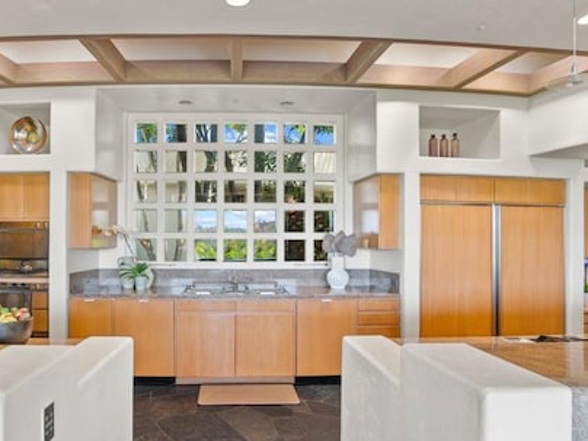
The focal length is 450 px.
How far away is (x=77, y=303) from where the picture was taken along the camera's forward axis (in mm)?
3977

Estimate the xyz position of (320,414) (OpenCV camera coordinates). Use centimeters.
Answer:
(20, 156, 366)

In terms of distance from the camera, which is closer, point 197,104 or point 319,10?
point 319,10

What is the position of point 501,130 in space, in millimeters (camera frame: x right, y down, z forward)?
(1980, -877, 4599)

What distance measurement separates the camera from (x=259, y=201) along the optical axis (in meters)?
4.98

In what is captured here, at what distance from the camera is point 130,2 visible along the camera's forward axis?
251 cm

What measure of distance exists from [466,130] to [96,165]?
3878mm

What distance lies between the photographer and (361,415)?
2.09 metres

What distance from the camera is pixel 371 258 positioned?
16.5 feet

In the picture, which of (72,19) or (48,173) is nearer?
(72,19)

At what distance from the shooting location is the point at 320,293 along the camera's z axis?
448 cm

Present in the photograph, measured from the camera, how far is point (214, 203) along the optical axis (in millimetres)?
4888

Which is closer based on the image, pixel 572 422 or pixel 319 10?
pixel 572 422

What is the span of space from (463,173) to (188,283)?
298 centimetres

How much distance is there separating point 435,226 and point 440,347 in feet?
10.1

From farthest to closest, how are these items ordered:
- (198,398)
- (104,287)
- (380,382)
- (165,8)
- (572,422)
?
(104,287), (198,398), (165,8), (380,382), (572,422)

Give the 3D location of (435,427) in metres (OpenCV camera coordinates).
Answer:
(0.40, 0.59, 1.33)

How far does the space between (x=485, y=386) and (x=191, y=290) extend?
3.72m

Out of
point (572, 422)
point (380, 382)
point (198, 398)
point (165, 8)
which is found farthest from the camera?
point (198, 398)

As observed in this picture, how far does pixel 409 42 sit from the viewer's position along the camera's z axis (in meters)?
3.23

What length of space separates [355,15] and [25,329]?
259 centimetres

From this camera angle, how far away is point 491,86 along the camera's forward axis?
431 centimetres

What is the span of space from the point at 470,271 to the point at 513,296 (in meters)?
0.51
